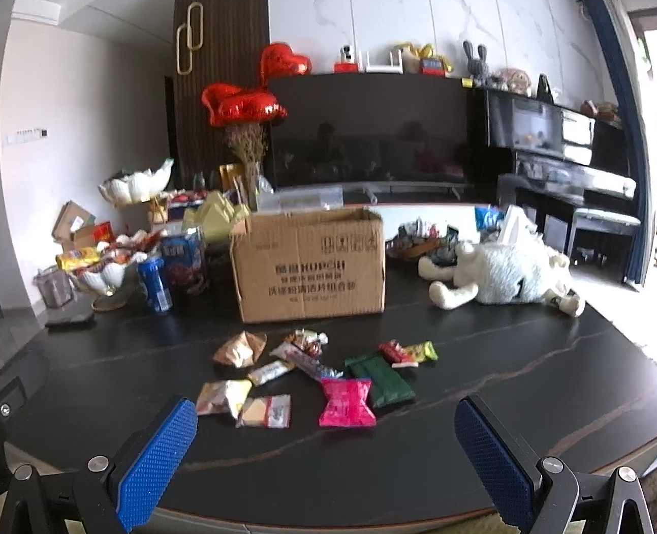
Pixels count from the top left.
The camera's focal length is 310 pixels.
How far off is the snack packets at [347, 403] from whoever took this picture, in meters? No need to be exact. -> 0.29 m
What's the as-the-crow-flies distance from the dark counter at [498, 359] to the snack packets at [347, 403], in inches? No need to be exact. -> 9 in
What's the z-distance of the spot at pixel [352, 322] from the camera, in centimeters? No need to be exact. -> 49 cm
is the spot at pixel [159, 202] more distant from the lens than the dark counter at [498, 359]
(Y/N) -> Y
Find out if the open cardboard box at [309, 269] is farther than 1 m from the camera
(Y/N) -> N
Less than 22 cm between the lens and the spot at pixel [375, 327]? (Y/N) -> N
